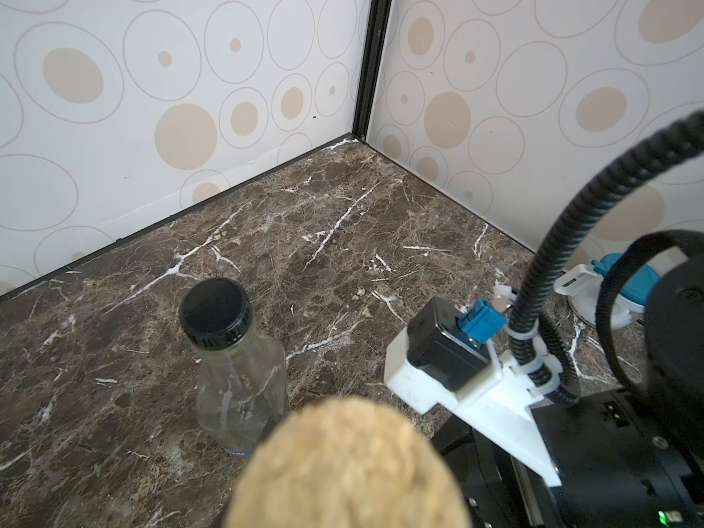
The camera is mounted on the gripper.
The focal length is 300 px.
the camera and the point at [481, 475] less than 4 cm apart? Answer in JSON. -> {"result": false}
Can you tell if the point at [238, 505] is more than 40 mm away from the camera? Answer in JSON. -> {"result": true}
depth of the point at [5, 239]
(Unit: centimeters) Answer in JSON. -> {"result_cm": 36.6}
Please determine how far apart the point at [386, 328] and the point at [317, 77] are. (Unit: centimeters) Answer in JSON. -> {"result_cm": 49.5}
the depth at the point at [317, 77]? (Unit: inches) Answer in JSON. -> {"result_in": 23.8}
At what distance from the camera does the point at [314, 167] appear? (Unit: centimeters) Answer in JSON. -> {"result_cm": 63.4}
